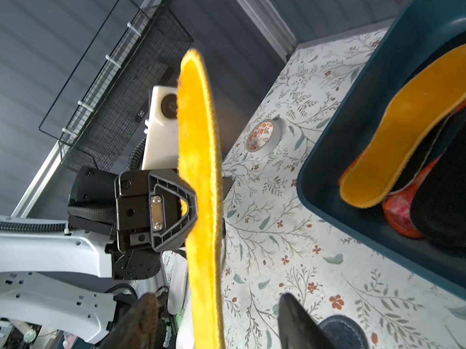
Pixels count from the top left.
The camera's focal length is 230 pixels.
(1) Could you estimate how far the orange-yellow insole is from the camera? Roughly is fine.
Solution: around 27 cm
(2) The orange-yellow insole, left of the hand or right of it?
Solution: right
